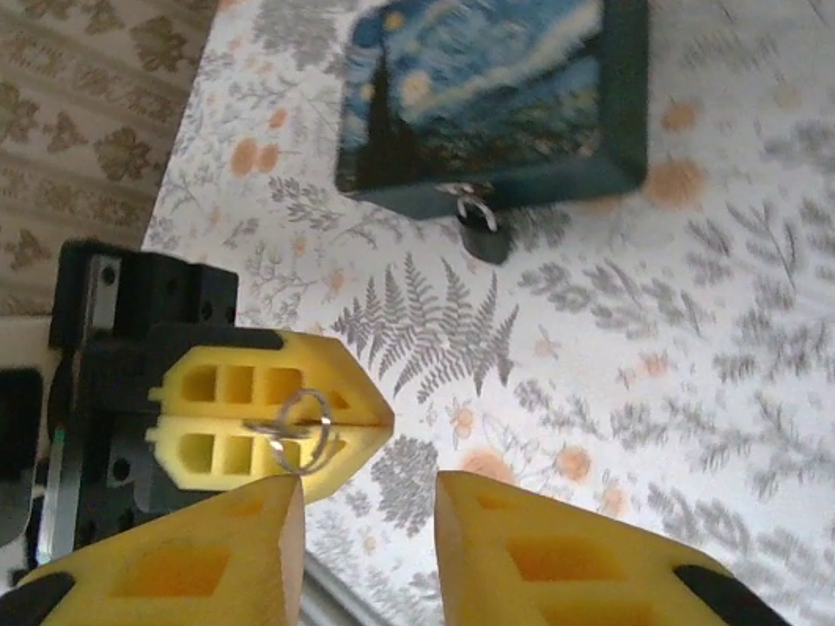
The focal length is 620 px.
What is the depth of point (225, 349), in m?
0.171
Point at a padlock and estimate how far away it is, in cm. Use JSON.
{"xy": [480, 227], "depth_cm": 37.3}
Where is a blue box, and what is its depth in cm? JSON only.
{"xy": [491, 73], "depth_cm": 33.2}
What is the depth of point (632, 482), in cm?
31.4
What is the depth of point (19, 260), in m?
0.703
